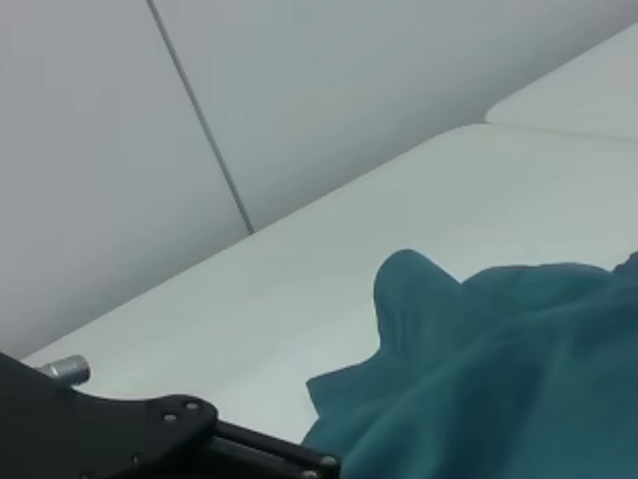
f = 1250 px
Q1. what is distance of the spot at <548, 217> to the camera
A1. 679 mm.

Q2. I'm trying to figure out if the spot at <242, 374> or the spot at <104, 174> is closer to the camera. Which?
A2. The spot at <242, 374>.

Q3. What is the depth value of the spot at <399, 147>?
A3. 929 mm.

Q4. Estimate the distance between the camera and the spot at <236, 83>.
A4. 874 mm.

